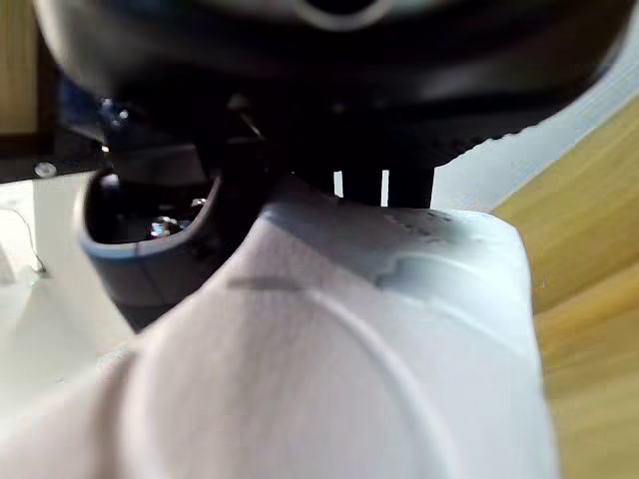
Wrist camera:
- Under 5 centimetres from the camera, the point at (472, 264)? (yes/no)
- no
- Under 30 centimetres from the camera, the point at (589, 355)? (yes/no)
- yes
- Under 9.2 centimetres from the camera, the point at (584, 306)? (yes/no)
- no
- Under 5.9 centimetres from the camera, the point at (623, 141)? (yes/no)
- no
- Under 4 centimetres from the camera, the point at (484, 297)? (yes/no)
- no
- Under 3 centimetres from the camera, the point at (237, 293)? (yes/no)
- no
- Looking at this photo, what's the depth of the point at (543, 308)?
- 15.7 centimetres
